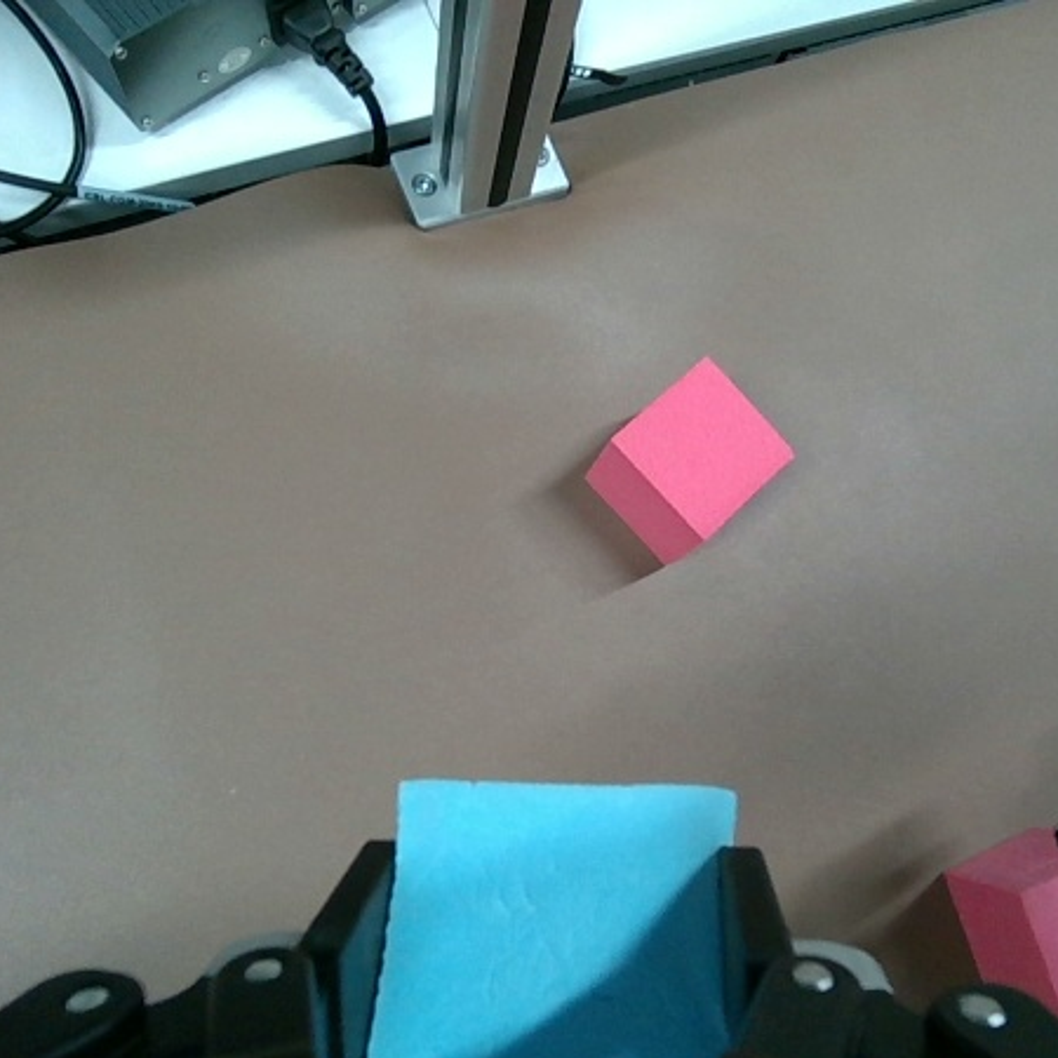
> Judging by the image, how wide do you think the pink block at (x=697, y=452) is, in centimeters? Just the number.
7.7
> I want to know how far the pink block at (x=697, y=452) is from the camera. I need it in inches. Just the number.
15.5
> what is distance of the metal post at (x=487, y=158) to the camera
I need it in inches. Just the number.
15.8
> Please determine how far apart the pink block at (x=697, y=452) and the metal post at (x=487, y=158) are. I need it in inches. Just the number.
6.3
